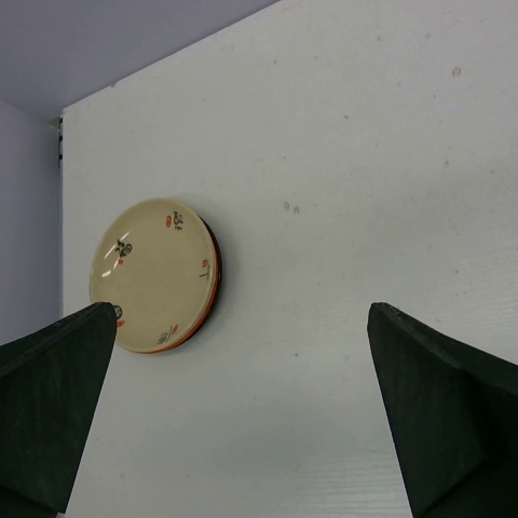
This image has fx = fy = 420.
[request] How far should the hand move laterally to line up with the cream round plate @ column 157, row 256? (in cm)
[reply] left: 9.6 cm
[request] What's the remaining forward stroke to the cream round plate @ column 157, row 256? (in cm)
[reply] 20.0 cm
